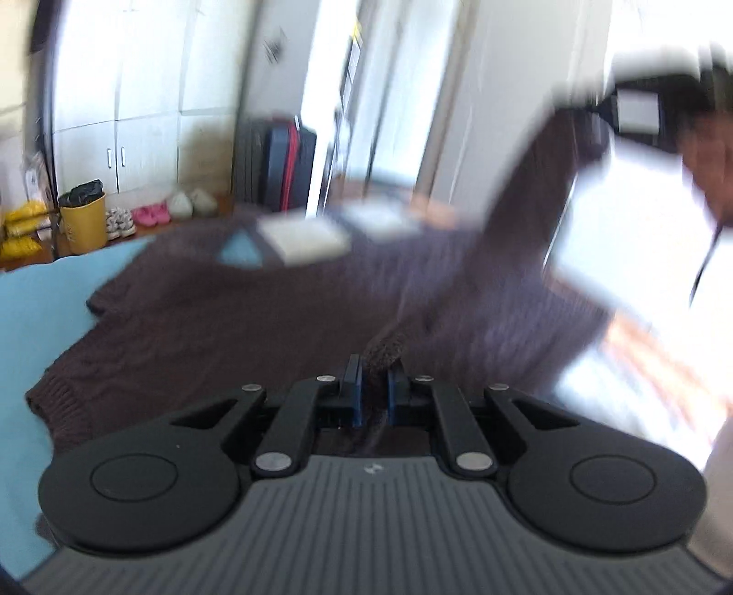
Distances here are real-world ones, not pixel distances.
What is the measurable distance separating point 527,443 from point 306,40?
1.67 meters

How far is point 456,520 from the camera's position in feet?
0.15

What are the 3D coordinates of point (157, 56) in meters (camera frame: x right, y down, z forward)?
(-1.092, -1.197, 1.172)

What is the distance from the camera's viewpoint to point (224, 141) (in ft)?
5.58

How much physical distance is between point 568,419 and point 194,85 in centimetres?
203.3

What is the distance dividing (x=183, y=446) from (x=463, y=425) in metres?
0.06

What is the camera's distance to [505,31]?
1386 mm

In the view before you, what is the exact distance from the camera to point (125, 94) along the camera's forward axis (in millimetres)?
1175

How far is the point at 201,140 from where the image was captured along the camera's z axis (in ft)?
5.31

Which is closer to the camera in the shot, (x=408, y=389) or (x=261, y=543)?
(x=261, y=543)

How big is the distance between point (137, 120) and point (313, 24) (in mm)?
1020

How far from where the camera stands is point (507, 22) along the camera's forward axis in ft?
4.45

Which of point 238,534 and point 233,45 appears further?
point 233,45

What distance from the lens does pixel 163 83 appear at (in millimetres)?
1296

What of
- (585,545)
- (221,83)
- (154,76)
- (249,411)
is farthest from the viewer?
(221,83)

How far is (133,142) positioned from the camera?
135.1 centimetres

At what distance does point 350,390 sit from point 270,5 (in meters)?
2.14

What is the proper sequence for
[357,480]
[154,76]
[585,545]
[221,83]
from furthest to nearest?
[221,83]
[154,76]
[357,480]
[585,545]

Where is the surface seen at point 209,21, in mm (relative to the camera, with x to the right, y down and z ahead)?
(-863, -1438, 1234)

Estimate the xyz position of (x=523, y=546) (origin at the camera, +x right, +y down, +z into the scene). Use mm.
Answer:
(24, 41, 39)

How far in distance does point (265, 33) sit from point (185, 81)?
1.682 ft

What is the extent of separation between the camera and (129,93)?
3.898 ft

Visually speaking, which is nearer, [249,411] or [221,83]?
[249,411]
